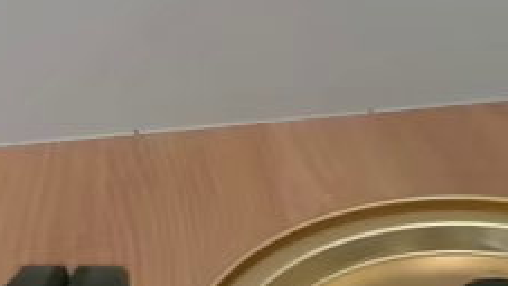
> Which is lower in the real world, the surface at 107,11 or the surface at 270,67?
the surface at 270,67
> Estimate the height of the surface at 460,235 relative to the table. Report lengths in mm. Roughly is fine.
71 mm
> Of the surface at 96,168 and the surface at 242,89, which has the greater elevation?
the surface at 242,89
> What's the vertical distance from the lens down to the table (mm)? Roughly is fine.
240 mm
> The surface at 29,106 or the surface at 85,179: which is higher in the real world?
the surface at 29,106
